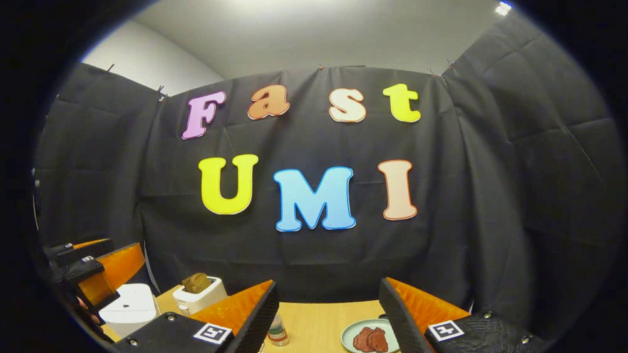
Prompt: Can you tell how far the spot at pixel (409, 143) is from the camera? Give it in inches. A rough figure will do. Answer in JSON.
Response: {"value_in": 38}

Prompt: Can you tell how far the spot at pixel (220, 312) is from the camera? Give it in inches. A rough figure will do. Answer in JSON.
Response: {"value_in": 3}

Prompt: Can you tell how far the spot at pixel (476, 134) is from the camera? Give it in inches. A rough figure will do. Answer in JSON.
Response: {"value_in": 30}

